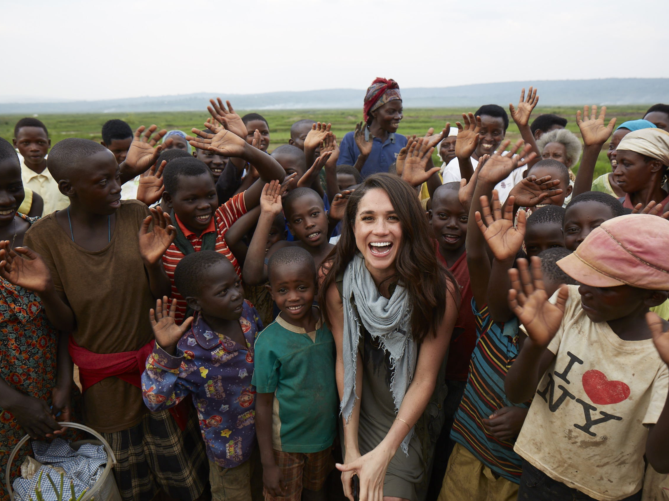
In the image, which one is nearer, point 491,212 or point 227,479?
point 491,212

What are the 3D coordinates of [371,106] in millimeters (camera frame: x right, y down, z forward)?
(473, -1872, 5487)

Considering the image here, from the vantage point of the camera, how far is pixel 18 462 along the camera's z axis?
2.71 meters

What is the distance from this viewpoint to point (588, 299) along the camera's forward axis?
1.84 metres

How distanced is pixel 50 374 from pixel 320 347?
1.77 m

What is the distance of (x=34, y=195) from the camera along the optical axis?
168 inches

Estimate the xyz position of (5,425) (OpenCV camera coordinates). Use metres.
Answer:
(-2.04, 1.08, 2.63)

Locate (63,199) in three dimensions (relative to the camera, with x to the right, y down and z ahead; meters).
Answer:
(-3.32, -0.63, 5.20)

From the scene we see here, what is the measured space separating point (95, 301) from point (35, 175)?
3715mm

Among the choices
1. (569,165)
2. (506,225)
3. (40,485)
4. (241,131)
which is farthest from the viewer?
(569,165)

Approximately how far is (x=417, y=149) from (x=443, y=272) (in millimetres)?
1317

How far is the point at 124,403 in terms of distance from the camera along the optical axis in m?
2.81

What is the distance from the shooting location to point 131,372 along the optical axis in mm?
2766

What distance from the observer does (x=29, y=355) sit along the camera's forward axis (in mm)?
2628

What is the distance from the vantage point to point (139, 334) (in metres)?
2.79

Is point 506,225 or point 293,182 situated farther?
point 293,182

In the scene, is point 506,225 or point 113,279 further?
point 113,279

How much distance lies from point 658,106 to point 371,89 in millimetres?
4007

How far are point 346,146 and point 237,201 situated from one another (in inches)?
98.4

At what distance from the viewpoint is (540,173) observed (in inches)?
148

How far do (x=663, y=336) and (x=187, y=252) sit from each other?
2808 mm

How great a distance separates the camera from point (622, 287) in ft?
5.65

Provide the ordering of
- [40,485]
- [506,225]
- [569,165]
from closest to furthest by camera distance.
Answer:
[506,225], [40,485], [569,165]
